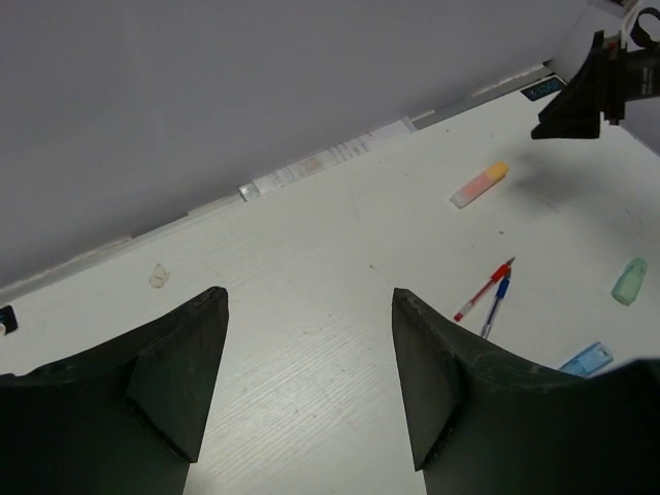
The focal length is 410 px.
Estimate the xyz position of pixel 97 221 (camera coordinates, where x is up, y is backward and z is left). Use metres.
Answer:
(0.036, -0.482, 0.270)

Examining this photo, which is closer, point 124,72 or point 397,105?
point 124,72

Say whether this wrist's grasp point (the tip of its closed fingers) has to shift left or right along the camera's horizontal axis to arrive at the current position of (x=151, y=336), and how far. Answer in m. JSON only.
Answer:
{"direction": "left", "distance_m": 0.035}

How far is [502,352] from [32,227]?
0.50 meters

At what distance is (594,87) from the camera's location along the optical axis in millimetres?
466

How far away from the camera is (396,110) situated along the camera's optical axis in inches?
26.18

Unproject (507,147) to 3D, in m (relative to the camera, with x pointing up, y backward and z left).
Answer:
(0.174, -0.676, -0.312)

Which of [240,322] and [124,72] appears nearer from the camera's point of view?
[124,72]

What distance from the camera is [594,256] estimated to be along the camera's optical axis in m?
0.58

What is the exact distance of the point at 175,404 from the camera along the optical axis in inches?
3.93

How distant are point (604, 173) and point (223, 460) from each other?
0.72 m

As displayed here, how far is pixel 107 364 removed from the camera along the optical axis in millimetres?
78

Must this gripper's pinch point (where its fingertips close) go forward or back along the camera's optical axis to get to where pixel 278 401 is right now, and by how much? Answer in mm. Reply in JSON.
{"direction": "forward", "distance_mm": 286}

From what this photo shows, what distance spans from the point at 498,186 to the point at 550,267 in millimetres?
148

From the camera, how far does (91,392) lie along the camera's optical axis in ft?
0.21

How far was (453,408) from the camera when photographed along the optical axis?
0.251ft

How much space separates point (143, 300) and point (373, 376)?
0.924ft

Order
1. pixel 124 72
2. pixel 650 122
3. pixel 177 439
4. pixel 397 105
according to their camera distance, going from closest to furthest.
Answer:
pixel 177 439 → pixel 124 72 → pixel 397 105 → pixel 650 122

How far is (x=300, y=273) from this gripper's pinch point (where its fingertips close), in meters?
0.37

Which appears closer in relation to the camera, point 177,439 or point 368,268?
point 177,439

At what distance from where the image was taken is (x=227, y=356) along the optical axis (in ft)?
1.49

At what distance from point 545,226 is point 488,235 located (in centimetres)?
9.8

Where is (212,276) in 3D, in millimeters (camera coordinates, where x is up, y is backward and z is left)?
(-31, -499, 135)

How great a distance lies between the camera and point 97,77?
34.8cm

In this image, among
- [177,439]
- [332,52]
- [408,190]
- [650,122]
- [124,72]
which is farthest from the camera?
[650,122]

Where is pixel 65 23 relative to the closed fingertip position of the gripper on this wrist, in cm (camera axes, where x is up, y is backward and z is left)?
(18.9, -15.2, 18.8)

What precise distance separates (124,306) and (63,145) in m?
0.19
